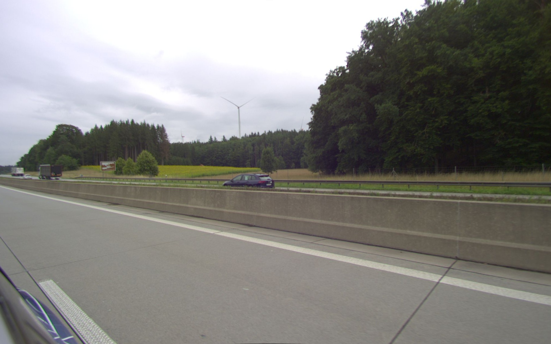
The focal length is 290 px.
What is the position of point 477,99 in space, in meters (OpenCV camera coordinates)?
(24.65, -8.30, 34.25)

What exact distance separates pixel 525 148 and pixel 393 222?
1591 inches

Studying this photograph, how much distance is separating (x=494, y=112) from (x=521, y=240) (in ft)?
133

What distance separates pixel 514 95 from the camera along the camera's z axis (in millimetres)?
34394

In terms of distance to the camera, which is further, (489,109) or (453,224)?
(489,109)

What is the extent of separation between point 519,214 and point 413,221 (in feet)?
5.06

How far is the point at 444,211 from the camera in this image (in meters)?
5.12

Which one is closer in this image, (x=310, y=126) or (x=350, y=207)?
(x=350, y=207)

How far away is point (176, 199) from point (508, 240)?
32.7 feet

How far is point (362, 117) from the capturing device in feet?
149

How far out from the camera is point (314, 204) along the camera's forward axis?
275 inches

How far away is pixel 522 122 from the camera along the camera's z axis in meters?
34.9

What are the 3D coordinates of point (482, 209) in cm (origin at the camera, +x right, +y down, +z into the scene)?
(351, 62, 476)

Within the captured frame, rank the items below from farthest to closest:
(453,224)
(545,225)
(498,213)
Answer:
(453,224) > (498,213) > (545,225)

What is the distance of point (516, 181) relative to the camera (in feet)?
58.5

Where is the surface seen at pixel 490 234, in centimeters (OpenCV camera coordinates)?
(358, 101, 469)

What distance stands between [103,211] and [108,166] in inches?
2900

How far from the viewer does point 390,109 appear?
38.9 metres

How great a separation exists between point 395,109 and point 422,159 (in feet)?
28.2

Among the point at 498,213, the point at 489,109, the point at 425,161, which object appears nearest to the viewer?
the point at 498,213

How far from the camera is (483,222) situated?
4.75m

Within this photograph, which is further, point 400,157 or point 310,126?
point 310,126

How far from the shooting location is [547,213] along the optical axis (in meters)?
4.26
